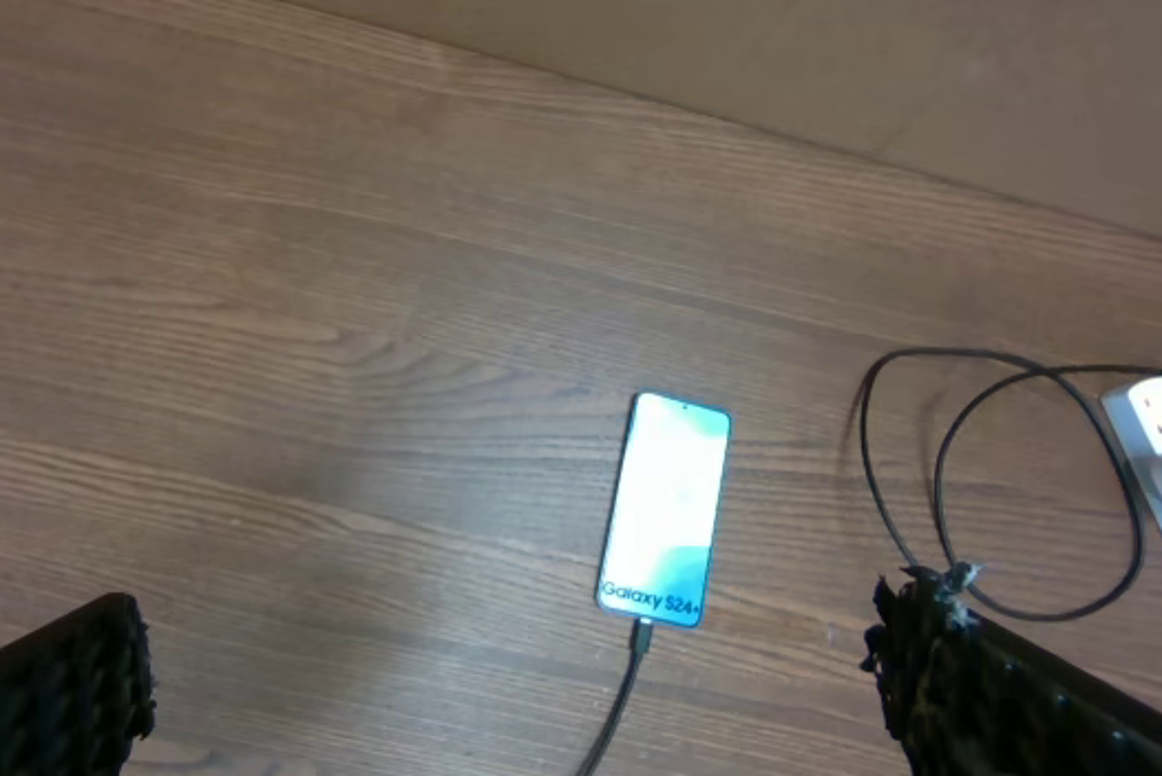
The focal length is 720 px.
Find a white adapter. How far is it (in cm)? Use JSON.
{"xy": [1152, 410], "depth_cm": 56.3}
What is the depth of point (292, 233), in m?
0.528
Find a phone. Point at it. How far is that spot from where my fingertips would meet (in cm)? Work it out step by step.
Where the fingertips would meet: pixel (487, 633), depth ≈ 9.5 cm
Phone: pixel (657, 558), depth ≈ 50.3 cm
Forward = object depth − fingertip depth = 50.3 − 9.5 = 40.8 cm
Right of the fingertips ≈ 11.5 cm
Down from the fingertips ≈ 9.1 cm
Total distance = √(forward² + right² + down²) = √(40.8² + 11.5² + 9.1²) = 43.4 cm
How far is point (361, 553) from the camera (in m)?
0.484
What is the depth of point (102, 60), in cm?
53.8
